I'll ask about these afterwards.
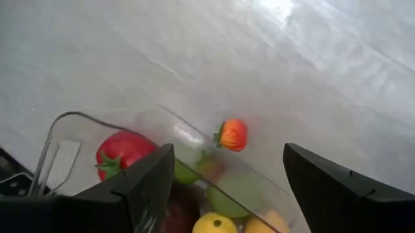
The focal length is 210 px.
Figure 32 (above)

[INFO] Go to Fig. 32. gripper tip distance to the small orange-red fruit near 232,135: 10.3 cm
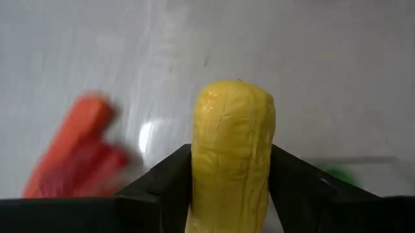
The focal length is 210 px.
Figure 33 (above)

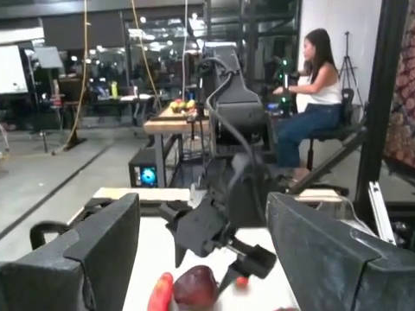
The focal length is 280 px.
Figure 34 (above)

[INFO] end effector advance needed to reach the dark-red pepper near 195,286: 26.1 cm
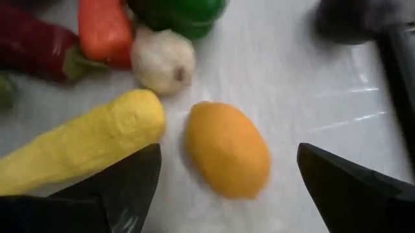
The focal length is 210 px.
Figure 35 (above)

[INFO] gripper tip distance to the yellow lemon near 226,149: 2.7 cm
